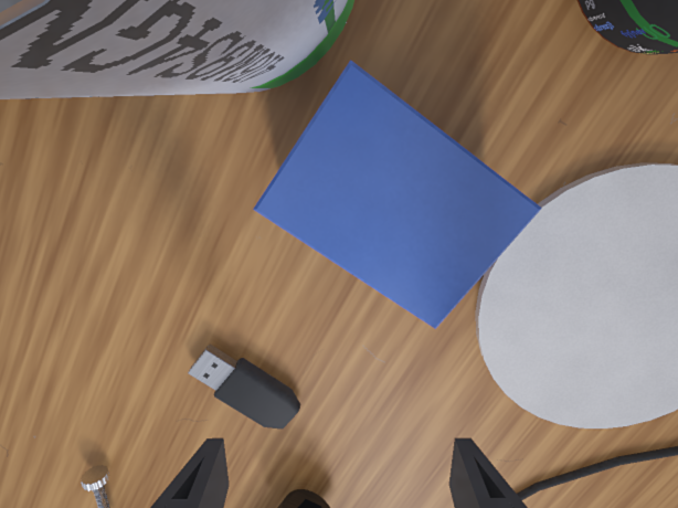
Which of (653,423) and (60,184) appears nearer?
(60,184)

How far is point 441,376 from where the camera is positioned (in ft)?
0.535

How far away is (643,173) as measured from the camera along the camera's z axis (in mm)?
133

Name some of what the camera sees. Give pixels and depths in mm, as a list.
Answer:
- USB stick [246,388]: 156 mm
- block [394,199]: 96 mm
- bolt [96,483]: 170 mm
- coaster [599,300]: 148 mm

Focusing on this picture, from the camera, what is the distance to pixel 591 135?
0.133 meters

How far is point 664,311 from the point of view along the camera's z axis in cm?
14.9

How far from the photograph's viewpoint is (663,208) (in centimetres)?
13.7

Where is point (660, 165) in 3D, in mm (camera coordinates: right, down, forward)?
(96, -26, 132)

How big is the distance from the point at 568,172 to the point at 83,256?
15.7 centimetres

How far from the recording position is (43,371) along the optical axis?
0.163 m

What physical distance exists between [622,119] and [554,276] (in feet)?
0.166

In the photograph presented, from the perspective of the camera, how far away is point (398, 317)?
6.10 inches

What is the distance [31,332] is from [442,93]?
0.159 meters

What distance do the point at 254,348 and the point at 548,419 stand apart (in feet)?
0.364

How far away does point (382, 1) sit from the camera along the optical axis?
4.80 inches

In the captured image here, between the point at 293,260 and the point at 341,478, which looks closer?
the point at 293,260

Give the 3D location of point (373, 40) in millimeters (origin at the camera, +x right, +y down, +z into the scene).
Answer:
(10, -60, 125)

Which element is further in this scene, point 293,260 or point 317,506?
point 317,506
